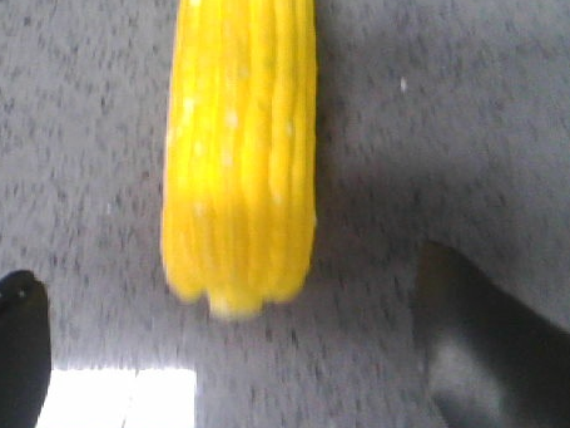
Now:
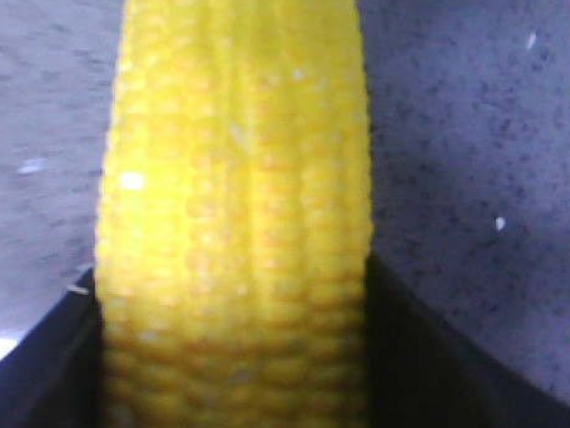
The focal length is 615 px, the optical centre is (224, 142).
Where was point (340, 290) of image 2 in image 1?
moved
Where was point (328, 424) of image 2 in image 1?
on the gripper
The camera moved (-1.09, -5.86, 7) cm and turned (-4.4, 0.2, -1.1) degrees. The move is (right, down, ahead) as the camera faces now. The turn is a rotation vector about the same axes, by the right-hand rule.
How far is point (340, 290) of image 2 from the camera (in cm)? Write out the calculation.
In image 1: it moved, so can't triangulate
Depth by eye ≈ 9.4 cm
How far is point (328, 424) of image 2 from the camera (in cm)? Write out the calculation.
In image 1: it moves with the camera, so can't triangulate
Depth by eye ≈ 8.3 cm
